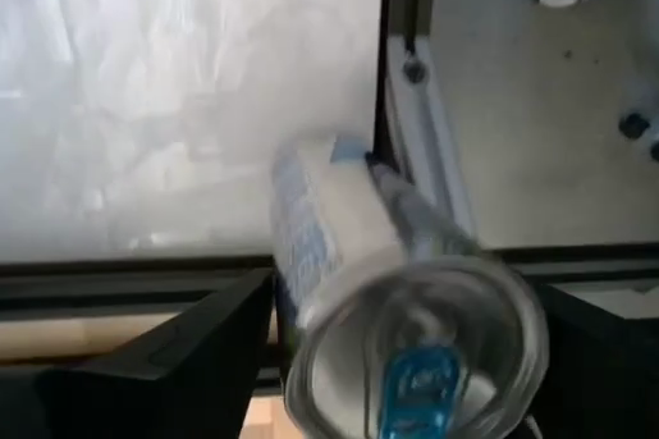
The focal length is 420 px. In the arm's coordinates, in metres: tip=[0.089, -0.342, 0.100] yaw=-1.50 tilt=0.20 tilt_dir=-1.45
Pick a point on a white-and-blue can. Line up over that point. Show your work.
White-and-blue can: pixel (338, 246)
Going straight down, the gripper lands at: (379, 284)
Gap right in the picture: about -0.014 m
Gap up in the picture: about 0.019 m
Picture right, in the arm's axes = (cos(yaw), sin(yaw)) = (cos(-1.50), sin(-1.50)) = (0.071, -0.997)
Picture up, in the arm's axes = (-sin(yaw), cos(yaw)) = (0.997, 0.071)
Move = gap right * picture right + gap up * picture up = -0.014 * (0.071, -0.997) + 0.019 * (0.997, 0.071) = (0.018, 0.015) m
Target = tip + move = (0.089, -0.342) + (0.018, 0.015) = (0.107, -0.327) m
Distance to move = sqrt(0.018^2 + 0.015^2) = 0.023 m
Lined up before moving (within 0.02 m)? 0.023 >= 0.02, so no
